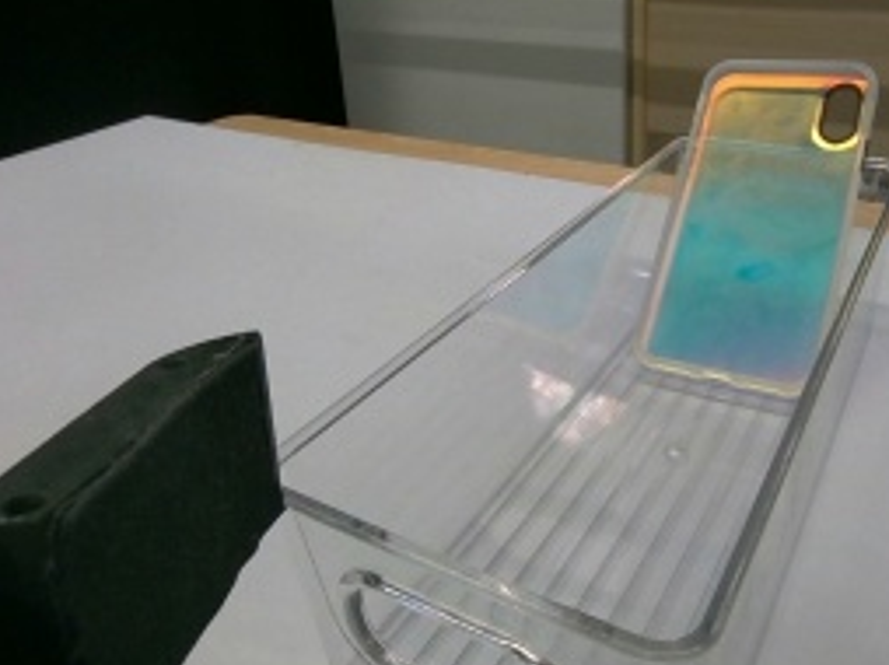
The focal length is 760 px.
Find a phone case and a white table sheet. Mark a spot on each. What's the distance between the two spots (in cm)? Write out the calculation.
Phone case: at (771, 169), depth ≈ 31.7 cm
White table sheet: at (162, 232), depth ≈ 45.7 cm
Gap across the image ≈ 32.9 cm
Depth gap = 45.7 - 31.7 = 14.0 cm
Total distance = √(gap across the image² + depth gap²) = √(32.9² + 14.0²) = 35.8 cm
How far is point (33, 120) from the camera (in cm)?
126.2
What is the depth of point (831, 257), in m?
0.296
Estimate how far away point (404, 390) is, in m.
0.195
